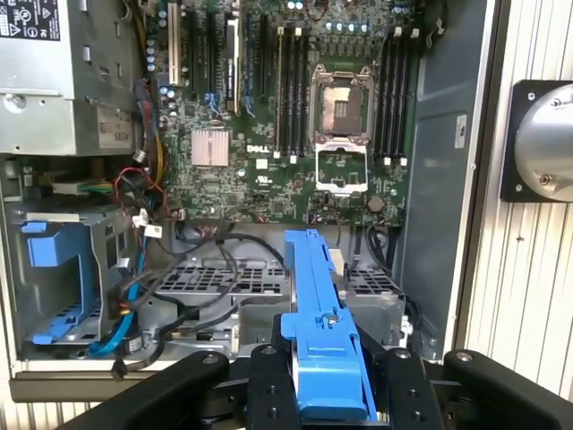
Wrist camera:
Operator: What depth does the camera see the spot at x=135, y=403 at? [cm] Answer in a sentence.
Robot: In this image, the depth of the spot at x=135, y=403 is roughly 8.3 cm.
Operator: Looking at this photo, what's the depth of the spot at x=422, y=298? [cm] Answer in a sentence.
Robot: The spot at x=422, y=298 sits 41.2 cm from the camera.
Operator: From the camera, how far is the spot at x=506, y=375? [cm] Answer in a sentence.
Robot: The spot at x=506, y=375 lies at roughly 9.6 cm from the camera.
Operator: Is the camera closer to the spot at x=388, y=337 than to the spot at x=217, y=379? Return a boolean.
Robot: False
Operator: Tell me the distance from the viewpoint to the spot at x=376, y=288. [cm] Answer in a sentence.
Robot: The spot at x=376, y=288 is at a depth of 43.1 cm.
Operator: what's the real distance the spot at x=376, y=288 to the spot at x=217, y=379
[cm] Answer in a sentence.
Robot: The distance of the spot at x=376, y=288 from the spot at x=217, y=379 is about 35.7 cm.
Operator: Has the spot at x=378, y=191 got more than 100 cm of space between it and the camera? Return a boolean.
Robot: False
